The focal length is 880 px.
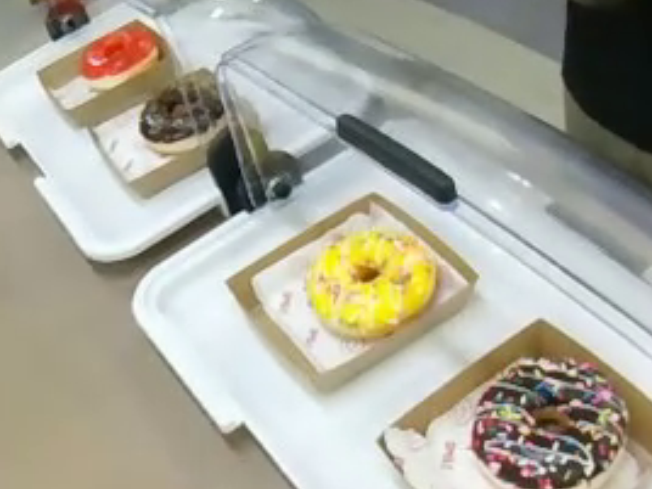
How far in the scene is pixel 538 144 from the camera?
1.537ft

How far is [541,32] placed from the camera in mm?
2413

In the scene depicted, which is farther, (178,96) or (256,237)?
(178,96)

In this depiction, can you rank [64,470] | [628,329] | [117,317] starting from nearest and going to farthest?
[628,329]
[64,470]
[117,317]

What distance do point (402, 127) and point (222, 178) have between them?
279 mm

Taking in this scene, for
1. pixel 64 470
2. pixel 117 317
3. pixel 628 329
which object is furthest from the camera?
pixel 117 317

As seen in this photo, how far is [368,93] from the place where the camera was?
1.685 ft

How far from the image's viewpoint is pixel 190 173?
81.0 centimetres

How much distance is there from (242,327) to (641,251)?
344mm

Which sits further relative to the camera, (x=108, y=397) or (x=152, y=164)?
(x=152, y=164)

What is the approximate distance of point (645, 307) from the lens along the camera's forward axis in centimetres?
37.5

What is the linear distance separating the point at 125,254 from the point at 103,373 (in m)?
0.11

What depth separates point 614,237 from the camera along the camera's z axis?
1.319 feet

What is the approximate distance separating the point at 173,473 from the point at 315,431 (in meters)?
0.10

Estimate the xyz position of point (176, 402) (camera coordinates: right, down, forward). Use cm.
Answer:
(-10.8, 11.6, 63.1)

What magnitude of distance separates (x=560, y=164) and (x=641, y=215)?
5.3 centimetres

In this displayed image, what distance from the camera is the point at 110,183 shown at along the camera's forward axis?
837 mm

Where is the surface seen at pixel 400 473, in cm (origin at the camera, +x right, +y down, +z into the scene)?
(4.9, 14.3, 54.4)

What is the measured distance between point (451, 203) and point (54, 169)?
1.836ft

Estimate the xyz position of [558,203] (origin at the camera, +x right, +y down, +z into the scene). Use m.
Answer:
(0.113, -0.021, 0.420)

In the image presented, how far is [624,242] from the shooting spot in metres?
0.40

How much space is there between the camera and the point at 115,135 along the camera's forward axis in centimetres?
89.1

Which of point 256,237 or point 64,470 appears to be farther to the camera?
point 256,237
